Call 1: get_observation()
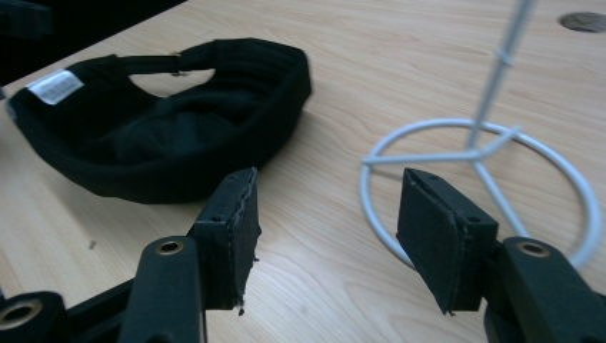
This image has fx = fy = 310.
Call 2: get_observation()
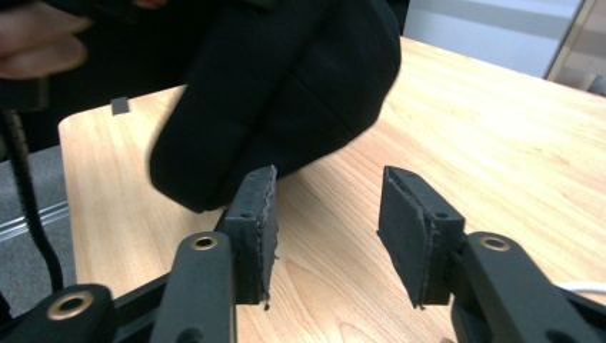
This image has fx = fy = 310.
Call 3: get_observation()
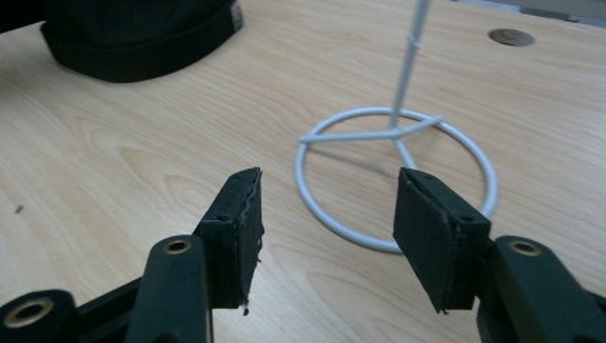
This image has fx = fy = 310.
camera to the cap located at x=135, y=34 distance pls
11.9 inches
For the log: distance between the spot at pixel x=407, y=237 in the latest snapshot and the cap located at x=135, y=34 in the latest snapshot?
12.7 inches
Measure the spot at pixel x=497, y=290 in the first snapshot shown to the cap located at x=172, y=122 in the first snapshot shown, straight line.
9.4 inches
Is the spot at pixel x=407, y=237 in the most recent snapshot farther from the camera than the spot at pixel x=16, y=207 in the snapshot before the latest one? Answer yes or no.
No
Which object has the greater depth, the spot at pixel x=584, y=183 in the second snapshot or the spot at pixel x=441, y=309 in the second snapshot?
The spot at pixel x=584, y=183 in the second snapshot
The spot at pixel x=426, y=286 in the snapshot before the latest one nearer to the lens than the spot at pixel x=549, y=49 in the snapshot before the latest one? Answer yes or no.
Yes
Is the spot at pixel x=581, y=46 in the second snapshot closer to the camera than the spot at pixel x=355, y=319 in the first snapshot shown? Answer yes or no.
No
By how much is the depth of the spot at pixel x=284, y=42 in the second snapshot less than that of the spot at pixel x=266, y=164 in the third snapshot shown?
3.8 inches
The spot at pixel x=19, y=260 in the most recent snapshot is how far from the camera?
7.1 inches
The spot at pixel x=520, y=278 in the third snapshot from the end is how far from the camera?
2.2 inches
